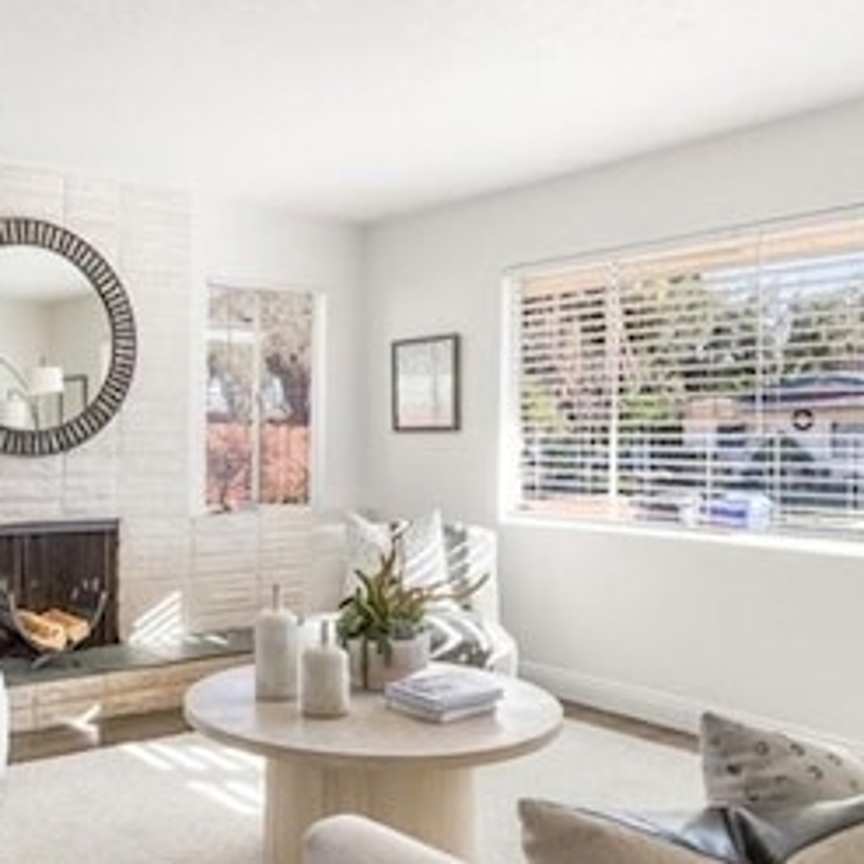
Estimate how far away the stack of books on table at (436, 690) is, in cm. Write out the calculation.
Opposite edges: (384, 693), (503, 693)
Real size ≈ 32.8 cm
Apparent size = 503 − 384 = 119 px
Focal length ≈ 1060 px
Depth = focal length × real size / apparent size = 1060 × 32.8 / 119 = 292.2 cm
